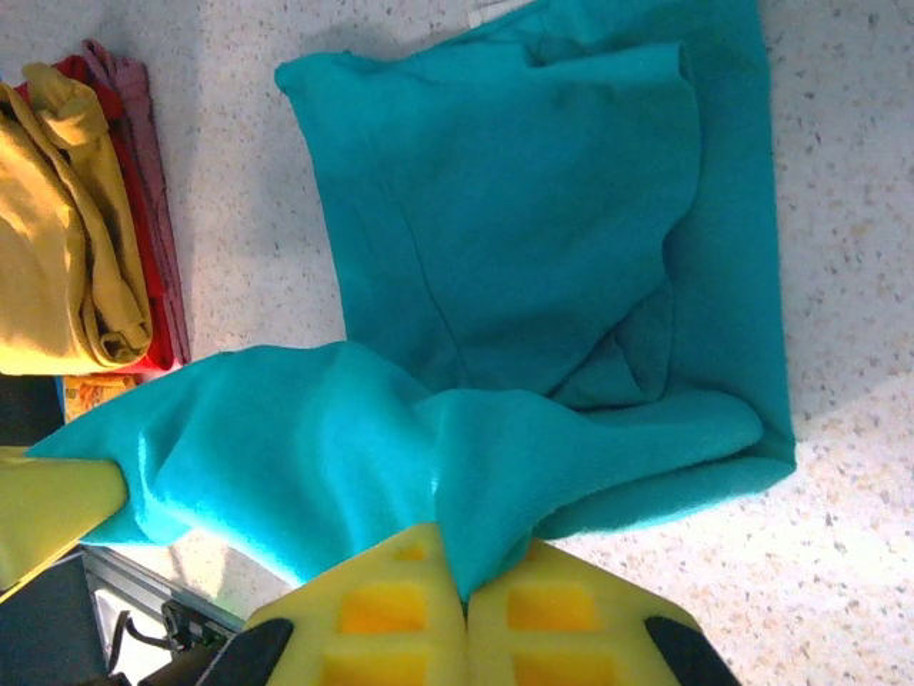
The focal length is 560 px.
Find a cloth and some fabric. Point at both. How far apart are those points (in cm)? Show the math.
Cloth: pixel (74, 300), depth ≈ 37.8 cm
Fabric: pixel (122, 75), depth ≈ 37.9 cm
Offset across the image ≈ 15.8 cm
Depth offset = 37.9 - 37.8 = 0.1 cm
Straight-line distance = √(offset across the image² + depth offset²) = √(15.8² + 0.1²) = 15.8 cm
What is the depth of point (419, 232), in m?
0.27
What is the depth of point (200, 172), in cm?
37.5
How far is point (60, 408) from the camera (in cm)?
64.6
